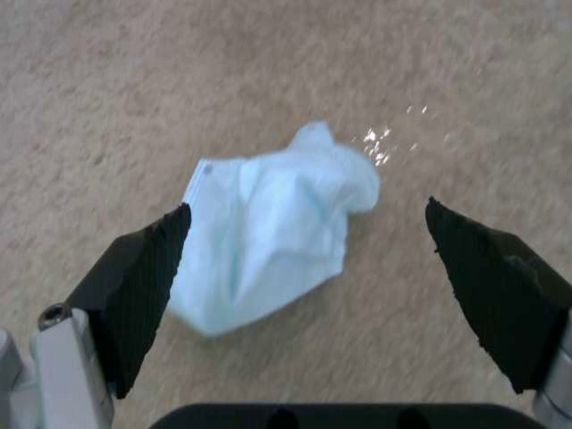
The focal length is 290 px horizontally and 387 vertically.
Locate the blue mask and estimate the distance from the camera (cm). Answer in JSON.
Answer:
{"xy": [274, 232], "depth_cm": 13.5}

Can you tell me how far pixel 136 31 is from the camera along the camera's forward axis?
0.264m

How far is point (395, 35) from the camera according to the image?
0.224m

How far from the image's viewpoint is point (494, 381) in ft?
0.421

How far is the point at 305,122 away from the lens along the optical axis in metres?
0.199

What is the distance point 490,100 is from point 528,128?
2.5cm

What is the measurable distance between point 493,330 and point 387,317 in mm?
58

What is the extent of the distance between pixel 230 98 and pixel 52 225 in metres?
0.134

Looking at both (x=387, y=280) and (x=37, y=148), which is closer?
(x=387, y=280)

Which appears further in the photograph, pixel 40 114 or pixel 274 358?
pixel 40 114

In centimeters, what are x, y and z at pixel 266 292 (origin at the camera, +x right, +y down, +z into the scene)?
(-1.0, 2.8, 13.9)

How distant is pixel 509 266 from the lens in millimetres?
82

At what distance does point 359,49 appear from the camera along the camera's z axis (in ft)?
0.728

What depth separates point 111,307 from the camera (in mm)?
71

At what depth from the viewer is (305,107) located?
204 millimetres

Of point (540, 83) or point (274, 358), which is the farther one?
point (540, 83)

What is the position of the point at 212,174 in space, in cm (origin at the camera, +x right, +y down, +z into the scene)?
(-4.5, -1.8, 17.6)

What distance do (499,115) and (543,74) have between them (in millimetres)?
44
